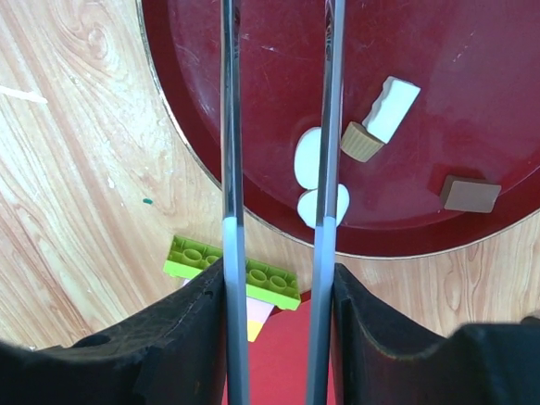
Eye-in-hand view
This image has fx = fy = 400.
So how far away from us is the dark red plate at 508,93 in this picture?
0.253 m.
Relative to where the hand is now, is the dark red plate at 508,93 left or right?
Right.
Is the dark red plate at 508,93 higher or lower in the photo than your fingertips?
Higher.
